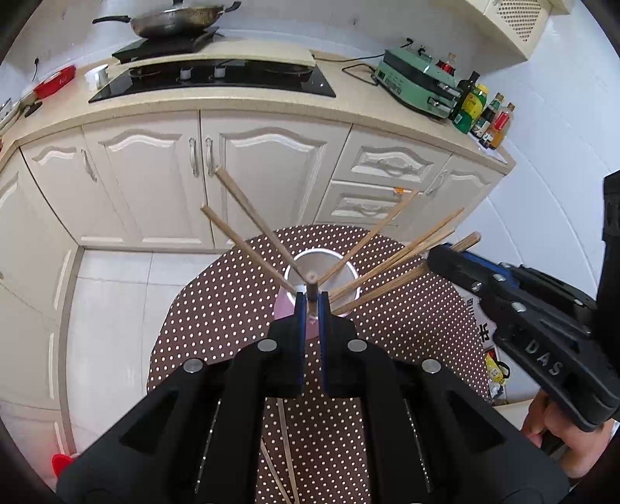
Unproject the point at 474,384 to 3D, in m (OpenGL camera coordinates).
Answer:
(0.294, -0.262, -0.296)

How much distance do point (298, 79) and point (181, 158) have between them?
1.351 feet

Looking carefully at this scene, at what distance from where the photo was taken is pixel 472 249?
1.018 m

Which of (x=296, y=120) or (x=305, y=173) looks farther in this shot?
(x=305, y=173)

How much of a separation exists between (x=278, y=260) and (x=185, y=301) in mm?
152

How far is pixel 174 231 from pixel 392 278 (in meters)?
0.838

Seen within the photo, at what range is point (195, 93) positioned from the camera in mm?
449

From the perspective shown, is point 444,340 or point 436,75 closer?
point 444,340

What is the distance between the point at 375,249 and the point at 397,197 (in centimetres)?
53.0

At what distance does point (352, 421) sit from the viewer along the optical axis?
0.798 ft

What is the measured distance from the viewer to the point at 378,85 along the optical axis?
772mm

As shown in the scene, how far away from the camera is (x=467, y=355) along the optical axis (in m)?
0.331

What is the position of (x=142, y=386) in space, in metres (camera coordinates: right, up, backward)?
(-0.677, -0.591, -0.640)

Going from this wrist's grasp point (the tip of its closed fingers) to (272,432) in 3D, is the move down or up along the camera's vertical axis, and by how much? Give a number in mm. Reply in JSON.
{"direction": "down", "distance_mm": 198}

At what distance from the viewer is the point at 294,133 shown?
1.924 ft

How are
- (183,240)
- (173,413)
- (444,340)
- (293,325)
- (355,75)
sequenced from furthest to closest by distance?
(183,240), (355,75), (444,340), (293,325), (173,413)

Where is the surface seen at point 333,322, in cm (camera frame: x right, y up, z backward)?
(0.9, -3.3, -9.0)

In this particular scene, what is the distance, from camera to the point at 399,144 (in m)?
0.653

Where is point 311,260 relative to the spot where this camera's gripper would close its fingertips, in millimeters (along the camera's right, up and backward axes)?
(1, 12, -129)

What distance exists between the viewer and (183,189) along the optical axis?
2.221 ft

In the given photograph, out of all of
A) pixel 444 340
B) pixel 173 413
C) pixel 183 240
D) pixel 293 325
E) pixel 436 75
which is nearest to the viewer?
pixel 173 413

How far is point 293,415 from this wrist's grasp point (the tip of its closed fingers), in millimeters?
211

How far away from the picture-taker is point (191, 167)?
24.23 inches

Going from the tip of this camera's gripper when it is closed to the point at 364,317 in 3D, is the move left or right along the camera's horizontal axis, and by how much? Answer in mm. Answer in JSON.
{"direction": "right", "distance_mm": 80}

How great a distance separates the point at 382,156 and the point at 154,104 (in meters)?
0.662

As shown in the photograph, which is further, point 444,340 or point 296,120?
point 296,120

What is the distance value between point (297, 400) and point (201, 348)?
0.137 metres
